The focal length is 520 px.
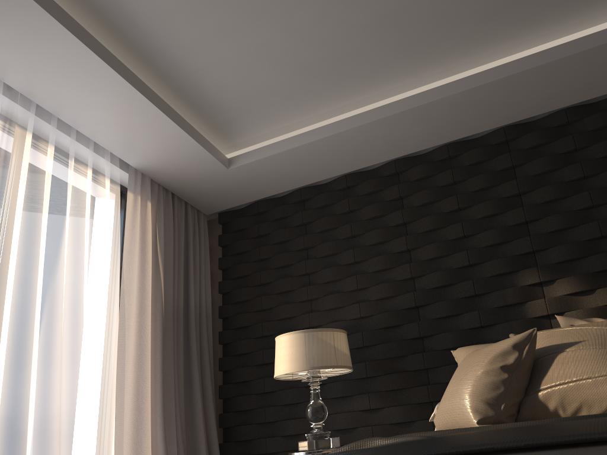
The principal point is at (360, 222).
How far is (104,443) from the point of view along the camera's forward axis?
2.89 m

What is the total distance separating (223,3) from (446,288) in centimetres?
213

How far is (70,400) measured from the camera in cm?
273

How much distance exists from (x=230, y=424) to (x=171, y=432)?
0.54 meters

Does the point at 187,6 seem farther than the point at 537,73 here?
No

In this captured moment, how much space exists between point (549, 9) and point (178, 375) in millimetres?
3245

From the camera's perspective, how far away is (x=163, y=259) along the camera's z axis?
362 centimetres

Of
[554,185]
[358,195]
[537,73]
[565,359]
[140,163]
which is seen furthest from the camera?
[358,195]

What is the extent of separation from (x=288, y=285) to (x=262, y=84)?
1493 millimetres

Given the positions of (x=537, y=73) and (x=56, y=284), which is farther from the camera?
(x=537, y=73)

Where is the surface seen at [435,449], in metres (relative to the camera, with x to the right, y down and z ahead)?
(0.19, 0.57, 1.31)

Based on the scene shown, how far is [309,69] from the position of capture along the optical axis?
121 inches

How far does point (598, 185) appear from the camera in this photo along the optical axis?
3205 millimetres

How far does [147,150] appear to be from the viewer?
338 centimetres

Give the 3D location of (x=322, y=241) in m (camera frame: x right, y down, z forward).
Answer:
(-0.29, 0.14, 3.91)

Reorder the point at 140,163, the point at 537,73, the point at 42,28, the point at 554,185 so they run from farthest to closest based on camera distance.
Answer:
the point at 140,163, the point at 554,185, the point at 537,73, the point at 42,28

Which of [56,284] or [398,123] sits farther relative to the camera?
[398,123]

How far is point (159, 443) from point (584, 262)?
276cm

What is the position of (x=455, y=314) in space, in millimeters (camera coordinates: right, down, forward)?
(599, 583, 3304)

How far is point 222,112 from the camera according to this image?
11.1ft

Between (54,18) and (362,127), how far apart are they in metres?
1.77

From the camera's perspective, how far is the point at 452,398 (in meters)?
2.15

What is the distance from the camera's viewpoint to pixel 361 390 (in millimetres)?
3436
